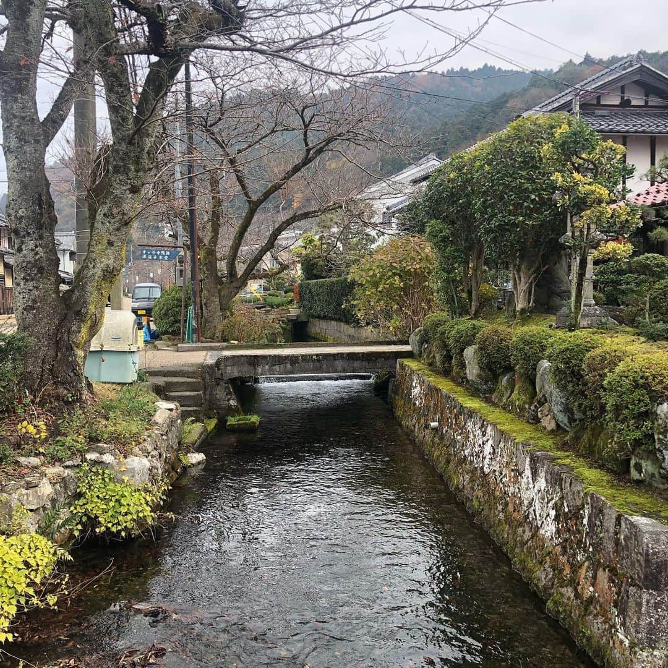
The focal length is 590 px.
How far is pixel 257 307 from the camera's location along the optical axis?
31.8 metres

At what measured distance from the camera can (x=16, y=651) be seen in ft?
15.0

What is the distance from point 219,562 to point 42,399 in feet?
9.77

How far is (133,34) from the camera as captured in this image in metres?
8.07

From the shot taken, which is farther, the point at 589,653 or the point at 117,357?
the point at 117,357

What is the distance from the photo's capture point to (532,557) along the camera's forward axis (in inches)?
227

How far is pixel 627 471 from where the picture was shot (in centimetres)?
500

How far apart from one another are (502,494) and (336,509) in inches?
88.7

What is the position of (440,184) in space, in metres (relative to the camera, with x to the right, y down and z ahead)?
(2.35, -3.28, 12.89)

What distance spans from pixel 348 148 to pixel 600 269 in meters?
9.22

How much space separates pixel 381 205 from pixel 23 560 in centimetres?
2554

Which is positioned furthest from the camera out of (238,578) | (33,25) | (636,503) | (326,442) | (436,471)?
(326,442)

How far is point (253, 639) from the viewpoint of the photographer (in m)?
4.84

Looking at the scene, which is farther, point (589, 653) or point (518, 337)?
point (518, 337)

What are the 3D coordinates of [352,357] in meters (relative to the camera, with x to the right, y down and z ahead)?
(0.44, 0.57, 14.02)

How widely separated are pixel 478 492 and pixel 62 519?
194 inches

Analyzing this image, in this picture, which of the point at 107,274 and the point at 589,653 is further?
the point at 107,274

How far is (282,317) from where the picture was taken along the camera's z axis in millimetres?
28219

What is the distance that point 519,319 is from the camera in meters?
11.9

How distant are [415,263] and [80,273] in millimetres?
10813

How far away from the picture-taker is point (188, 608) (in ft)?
17.4

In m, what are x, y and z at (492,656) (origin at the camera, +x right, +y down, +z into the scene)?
(1.26, 2.56, 4.65)

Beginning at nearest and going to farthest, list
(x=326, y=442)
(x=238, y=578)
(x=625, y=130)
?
(x=238, y=578) < (x=326, y=442) < (x=625, y=130)
